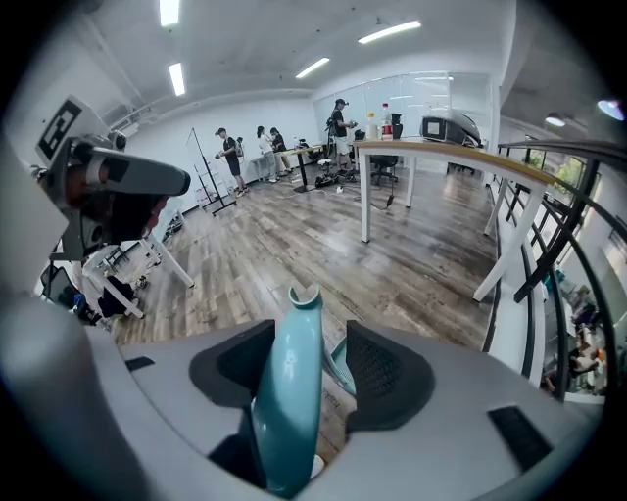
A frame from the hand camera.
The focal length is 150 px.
**Question:** Give me the depth of point [391, 182].
[A] 0.79 meters [B] 4.21 meters [C] 2.41 meters [D] 1.38 meters
**Answer:** C

**Question:** Give me the depth of point [302, 220].
[A] 1.75 meters [B] 1.07 meters
**Answer:** A

**Question:** Give me the depth of point [321, 126].
[A] 3.03 meters [B] 4.56 meters [C] 2.01 meters [D] 1.33 meters
**Answer:** B

**Question:** Give me the depth of point [314, 260].
[A] 1.17 meters [B] 0.72 meters [C] 1.90 meters
**Answer:** A

**Question:** Give me the depth of point [394, 287].
[A] 0.84 meters [B] 0.47 meters [C] 1.50 meters
**Answer:** A

**Question:** Give me the depth of point [369, 251].
[A] 2.09 meters [B] 1.13 meters
**Answer:** B

**Question:** How far does point [341, 224] lie from the point of view of this shot?
[A] 1.52 meters [B] 0.72 meters
**Answer:** A

